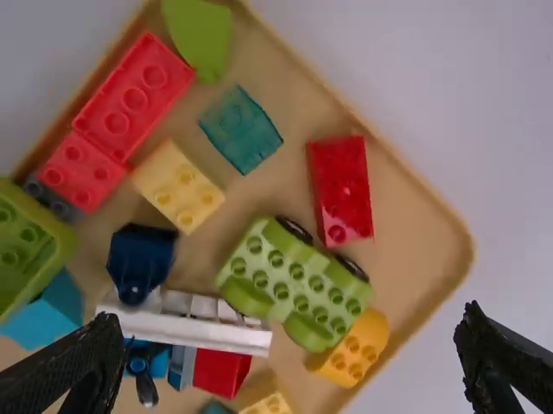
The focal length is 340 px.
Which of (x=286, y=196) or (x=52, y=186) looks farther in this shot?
(x=286, y=196)

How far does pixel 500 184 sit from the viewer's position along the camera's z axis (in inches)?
9.69

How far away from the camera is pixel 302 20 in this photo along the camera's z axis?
0.20 metres

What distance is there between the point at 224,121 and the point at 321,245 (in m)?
0.10

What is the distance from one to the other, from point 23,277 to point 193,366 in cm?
11.1

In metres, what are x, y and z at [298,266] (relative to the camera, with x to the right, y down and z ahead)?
(0.009, 0.035, 0.206)

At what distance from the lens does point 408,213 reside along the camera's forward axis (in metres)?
0.23

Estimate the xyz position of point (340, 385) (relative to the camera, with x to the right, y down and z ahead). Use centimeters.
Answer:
(4.4, 13.8, 26.4)

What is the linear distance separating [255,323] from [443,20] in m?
0.22

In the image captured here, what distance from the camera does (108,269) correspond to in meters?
0.18

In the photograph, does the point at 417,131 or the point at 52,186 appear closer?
the point at 52,186

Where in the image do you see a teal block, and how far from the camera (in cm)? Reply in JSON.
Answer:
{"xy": [240, 129], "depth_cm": 18.8}

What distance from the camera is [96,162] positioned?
0.18 m

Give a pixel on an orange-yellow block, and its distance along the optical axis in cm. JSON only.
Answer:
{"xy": [353, 349], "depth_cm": 23.3}

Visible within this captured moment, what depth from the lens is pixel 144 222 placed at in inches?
8.30

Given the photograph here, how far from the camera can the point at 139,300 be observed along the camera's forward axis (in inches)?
7.16

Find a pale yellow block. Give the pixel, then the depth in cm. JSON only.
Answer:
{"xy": [179, 186], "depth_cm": 18.8}

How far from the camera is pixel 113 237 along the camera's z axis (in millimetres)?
177

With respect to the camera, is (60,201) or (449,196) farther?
(449,196)

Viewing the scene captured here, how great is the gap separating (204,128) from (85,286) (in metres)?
0.13
